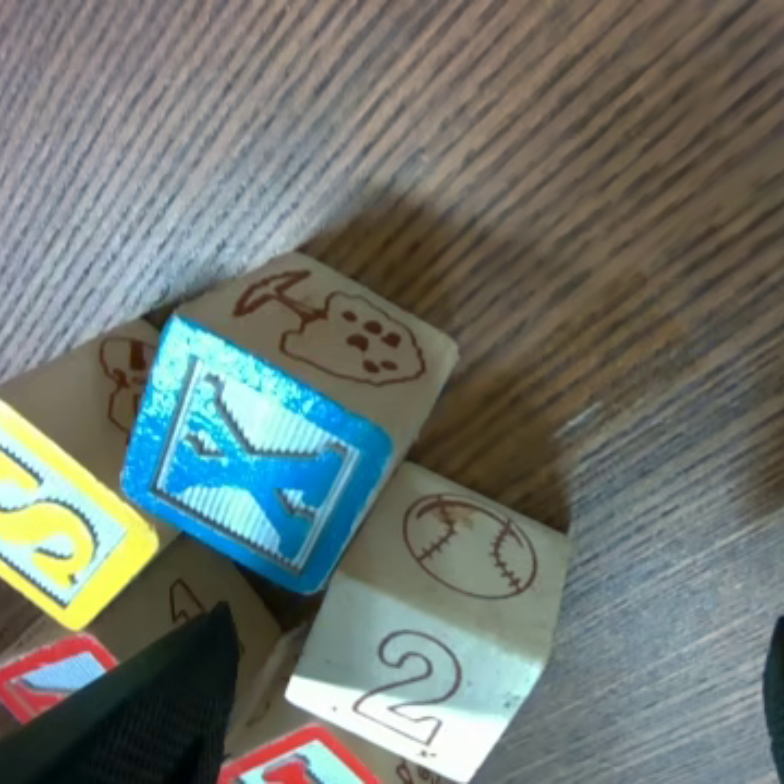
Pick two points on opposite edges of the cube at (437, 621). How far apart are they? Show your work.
True size ≈ 3.8 cm
Opposite edges: (381, 744), (493, 503)
Size in the image = sqrt((493 - 381)^2 + (744 - 503)^2) = 266 px
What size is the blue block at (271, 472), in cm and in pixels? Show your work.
True size ≈ 2.9 cm
Opposite edges: (142, 401), (357, 519)
Size in the image = sqrt((357 - 142)^2 + (519 - 401)^2) = 245 px
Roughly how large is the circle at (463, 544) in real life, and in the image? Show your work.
True size ≈ 2.0 cm
Opposite edges: (405, 515), (532, 579)
Size in the image = sqrt((532 - 405)^2 + (579 - 515)^2) = 142 px
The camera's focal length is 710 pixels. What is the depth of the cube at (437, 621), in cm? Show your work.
Depth = focal length * true size / size in the image = 710 * 3.8 / 266 = 10.1 cm
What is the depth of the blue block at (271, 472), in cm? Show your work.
Depth = focal length * true size / size in the image = 710 * 2.9 / 245 = 8.4 cm
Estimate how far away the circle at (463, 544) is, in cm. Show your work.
Depth = focal length * true size / size in the image = 710 * 2.0 / 142 = 10.0 cm
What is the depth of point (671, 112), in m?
0.088
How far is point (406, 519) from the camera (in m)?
0.102
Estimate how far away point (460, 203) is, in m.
0.097
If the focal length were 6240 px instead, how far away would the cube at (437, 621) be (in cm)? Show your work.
Depth = focal length * true size / size in the image = 6240 * 3.8 / 266 = 89.1 cm
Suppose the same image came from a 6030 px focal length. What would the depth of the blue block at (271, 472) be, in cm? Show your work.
Depth = focal length * true size / size in the image = 6030 * 2.9 / 245 = 71.4 cm
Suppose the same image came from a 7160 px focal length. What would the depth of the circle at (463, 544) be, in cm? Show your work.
Depth = focal length * true size / size in the image = 7160 * 2.0 / 142 = 100.8 cm
